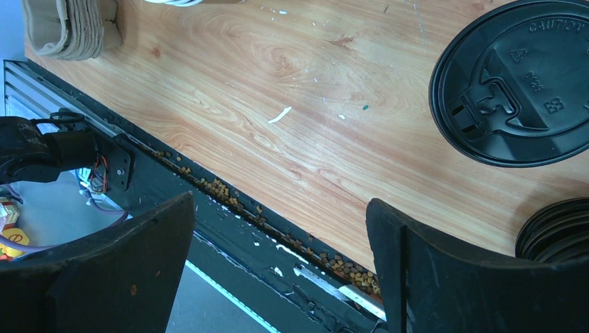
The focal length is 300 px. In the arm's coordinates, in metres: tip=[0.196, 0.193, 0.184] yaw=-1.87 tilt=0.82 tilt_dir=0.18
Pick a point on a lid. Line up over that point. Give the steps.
Lid: pixel (510, 82)
Going straight down, the gripper lands at: (363, 155)
Error right in the picture ≈ 0.100 m
Error up in the picture ≈ 0.058 m
Picture right, in the arm's axes = (cos(yaw), sin(yaw)) = (cos(-1.87), sin(-1.87)) = (-0.295, -0.956)
Picture up, in the arm's axes = (-sin(yaw), cos(yaw)) = (0.956, -0.295)
Move = error right × picture right + error up × picture up = 0.100 × (-0.295, -0.956) + 0.058 × (0.956, -0.295) = (0.026, -0.113) m
New position = tip + move = (0.196, 0.193) + (0.026, -0.113) = (0.222, 0.080) m
Length of the move = √(0.026² + (-0.113)²) = 0.116 m
Lined up already (within 0.02 m)? 0.116 ≥ 0.02, so no
